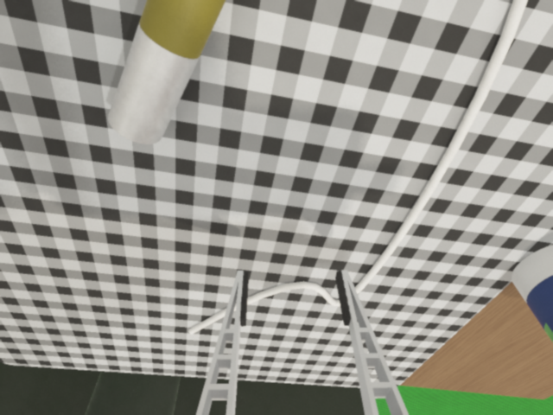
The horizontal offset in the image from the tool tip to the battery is 1.6 inches to the left.
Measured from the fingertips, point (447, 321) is 5.4 inches away.
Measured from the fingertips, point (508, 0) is 4.9 inches away.
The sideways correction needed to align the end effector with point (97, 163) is 3.2 inches to the left.
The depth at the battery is 3.7 inches.
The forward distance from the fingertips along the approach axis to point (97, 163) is 0.8 inches.
